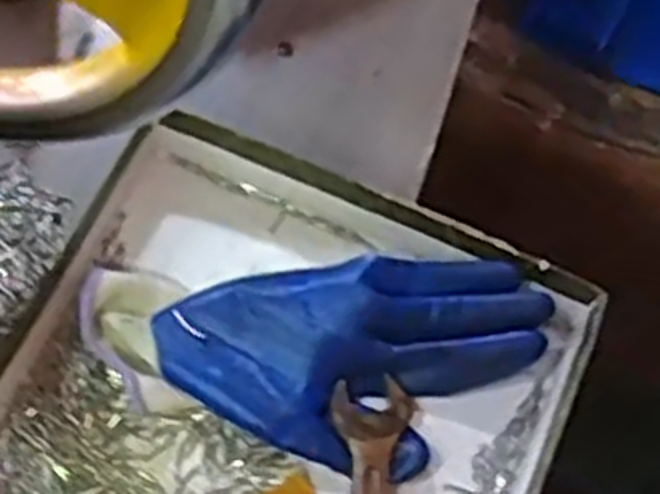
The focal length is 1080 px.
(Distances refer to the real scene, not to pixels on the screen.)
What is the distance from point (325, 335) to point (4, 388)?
148 mm

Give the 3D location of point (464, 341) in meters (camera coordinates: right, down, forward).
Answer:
(0.061, 0.044, 0.497)

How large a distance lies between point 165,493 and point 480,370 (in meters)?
0.154

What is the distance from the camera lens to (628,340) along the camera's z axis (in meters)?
1.207

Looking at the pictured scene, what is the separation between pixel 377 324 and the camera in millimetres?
494

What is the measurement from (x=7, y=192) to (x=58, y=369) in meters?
0.103

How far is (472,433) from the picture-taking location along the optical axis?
0.504m

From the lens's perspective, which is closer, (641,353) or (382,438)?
(382,438)

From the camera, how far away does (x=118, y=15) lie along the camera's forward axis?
0.353 metres

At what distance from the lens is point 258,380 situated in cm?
47.9

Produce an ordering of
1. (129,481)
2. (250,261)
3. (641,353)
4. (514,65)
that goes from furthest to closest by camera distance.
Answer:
(641,353), (514,65), (250,261), (129,481)

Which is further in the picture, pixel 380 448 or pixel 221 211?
pixel 221 211

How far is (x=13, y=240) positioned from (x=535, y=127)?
1.880 ft

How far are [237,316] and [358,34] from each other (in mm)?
185

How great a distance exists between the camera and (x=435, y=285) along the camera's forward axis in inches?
19.77

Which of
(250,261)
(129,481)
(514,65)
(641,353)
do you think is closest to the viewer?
(129,481)

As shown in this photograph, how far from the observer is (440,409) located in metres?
0.510

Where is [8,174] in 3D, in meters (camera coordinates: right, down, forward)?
(-0.161, -0.037, 0.536)

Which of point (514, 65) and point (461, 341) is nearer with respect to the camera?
point (461, 341)

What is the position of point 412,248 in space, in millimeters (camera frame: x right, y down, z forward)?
(40, 1, 535)

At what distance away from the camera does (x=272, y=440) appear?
0.474 m

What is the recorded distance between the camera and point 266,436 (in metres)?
0.473

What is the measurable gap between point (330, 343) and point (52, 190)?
0.164m
